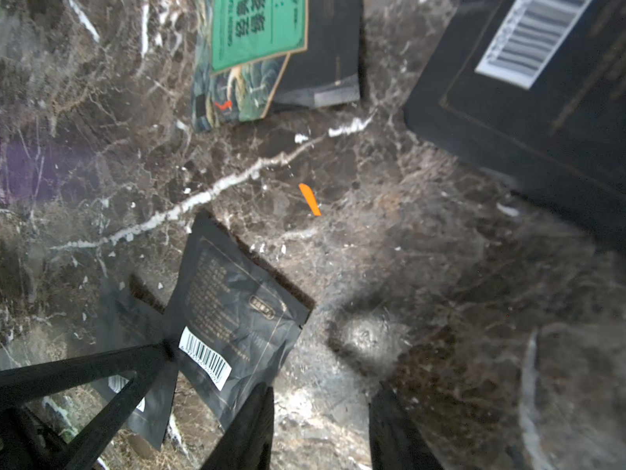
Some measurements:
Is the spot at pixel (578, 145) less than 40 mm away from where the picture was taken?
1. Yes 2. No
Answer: 2.
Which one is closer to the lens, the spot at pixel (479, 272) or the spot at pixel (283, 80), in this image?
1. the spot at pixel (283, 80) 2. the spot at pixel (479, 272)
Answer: 2.
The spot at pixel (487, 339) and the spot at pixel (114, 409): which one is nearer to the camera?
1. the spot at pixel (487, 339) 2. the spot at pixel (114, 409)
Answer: 1.
